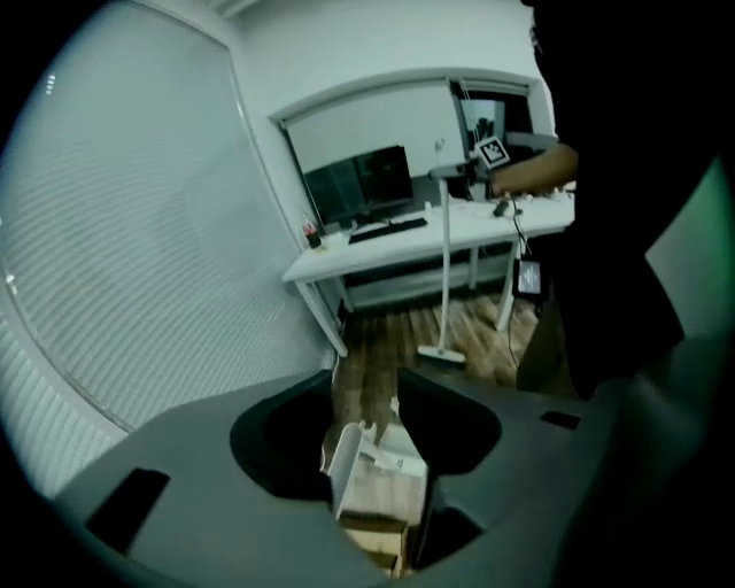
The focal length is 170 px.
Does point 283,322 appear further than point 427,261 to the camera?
No

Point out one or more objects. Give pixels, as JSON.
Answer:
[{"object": "dustpan", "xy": [371, 466]}]

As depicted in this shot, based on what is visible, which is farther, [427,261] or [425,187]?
[427,261]

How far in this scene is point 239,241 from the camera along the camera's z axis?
24.41 inches

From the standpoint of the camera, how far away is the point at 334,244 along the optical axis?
1006 millimetres

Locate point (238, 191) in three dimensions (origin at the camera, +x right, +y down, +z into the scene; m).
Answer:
(-0.571, -0.451, 0.618)

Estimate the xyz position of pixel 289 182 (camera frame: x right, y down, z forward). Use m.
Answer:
(-0.520, -0.761, 1.041)

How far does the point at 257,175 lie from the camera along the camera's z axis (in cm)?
75.2

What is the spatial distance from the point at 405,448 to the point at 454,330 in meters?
0.799

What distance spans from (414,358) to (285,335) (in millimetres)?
777

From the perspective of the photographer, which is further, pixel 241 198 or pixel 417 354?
pixel 417 354

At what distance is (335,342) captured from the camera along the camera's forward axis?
1.096 meters

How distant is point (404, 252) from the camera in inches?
27.49

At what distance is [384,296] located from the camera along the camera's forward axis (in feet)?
5.131

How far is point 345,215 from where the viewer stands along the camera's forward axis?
1.046 metres

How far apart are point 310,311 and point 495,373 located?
3.887ft

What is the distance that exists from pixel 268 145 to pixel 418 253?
1121 mm

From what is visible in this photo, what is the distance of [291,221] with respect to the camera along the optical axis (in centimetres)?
100.3
